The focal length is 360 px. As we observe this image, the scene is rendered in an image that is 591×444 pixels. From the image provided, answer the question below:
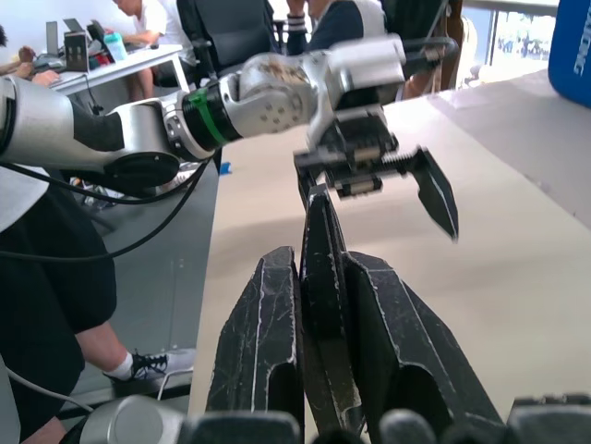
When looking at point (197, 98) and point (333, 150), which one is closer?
point (333, 150)

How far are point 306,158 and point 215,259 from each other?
0.19 meters

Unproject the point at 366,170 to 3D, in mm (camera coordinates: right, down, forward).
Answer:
(53, -36, 271)

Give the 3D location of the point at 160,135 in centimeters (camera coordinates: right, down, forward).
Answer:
(-13.3, -8.1, 34.9)

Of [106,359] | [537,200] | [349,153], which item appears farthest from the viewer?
[106,359]

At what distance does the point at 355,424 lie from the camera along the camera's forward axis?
0.260ft

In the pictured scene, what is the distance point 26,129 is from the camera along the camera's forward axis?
27.8 cm

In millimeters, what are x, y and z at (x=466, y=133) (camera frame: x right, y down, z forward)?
(263, -130, 546)

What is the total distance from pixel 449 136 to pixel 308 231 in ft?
1.76

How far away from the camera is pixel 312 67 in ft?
0.99

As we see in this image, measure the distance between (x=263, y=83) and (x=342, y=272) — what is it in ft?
0.87

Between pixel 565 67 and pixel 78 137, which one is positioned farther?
pixel 565 67

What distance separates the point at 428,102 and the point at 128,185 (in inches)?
21.89

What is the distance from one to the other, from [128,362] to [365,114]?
105.3cm

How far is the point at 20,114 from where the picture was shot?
274 millimetres

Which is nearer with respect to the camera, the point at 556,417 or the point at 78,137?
the point at 556,417

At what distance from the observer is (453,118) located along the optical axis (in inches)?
23.45

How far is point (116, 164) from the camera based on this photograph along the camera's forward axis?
1.096ft

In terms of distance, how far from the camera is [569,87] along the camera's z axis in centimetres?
54.8

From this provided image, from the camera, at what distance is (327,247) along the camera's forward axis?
0.08 m

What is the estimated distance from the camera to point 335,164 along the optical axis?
0.887ft

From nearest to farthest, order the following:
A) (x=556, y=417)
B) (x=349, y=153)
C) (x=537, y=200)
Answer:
(x=556, y=417) → (x=349, y=153) → (x=537, y=200)

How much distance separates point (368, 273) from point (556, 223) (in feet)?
1.23
